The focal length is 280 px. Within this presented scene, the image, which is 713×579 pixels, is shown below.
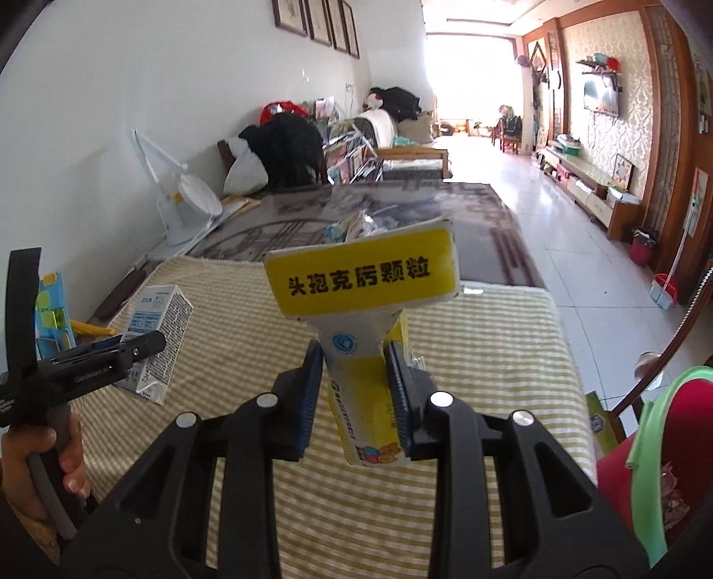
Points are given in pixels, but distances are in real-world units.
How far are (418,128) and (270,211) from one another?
2919mm

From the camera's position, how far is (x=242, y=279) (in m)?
0.430

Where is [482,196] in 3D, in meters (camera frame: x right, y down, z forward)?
(0.297, -0.196, 0.574)

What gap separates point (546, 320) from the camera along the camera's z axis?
0.265 metres

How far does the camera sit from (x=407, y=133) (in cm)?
287.9

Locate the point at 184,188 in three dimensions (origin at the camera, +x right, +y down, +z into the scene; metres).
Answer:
(-0.444, -0.239, 0.583)

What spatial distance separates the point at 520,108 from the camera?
340.5 centimetres

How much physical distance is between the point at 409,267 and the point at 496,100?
5347 mm

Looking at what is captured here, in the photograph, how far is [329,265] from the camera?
0.084m

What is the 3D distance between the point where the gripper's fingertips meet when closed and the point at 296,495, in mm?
150

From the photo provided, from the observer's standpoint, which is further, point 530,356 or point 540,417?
point 530,356

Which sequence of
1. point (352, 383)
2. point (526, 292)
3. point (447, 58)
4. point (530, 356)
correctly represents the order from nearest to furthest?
point (352, 383) → point (530, 356) → point (526, 292) → point (447, 58)

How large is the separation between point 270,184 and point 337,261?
89.9cm

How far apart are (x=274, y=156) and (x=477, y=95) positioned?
15.246 feet

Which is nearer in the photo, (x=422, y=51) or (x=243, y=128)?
(x=243, y=128)

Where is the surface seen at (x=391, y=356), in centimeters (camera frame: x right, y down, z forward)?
(1.3, 2.8, 9.8)

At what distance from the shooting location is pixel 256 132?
2.783 feet

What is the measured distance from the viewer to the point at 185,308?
22.4 cm

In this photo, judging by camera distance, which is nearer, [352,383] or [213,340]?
[352,383]

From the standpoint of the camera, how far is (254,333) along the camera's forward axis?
32.6cm

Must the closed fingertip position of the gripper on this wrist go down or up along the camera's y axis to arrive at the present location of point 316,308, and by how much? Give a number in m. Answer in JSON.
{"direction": "up", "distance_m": 0.027}

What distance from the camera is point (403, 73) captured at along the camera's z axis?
2756 mm

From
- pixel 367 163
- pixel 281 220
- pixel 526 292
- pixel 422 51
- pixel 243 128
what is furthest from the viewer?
pixel 422 51

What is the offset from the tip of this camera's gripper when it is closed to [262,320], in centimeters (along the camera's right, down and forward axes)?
(-12.3, 1.6, 21.3)

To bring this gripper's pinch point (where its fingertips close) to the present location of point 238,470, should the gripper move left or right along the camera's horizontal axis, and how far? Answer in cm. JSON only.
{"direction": "left", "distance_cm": 2.7}

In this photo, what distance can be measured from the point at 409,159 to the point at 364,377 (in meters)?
2.114

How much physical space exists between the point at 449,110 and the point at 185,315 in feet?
17.043
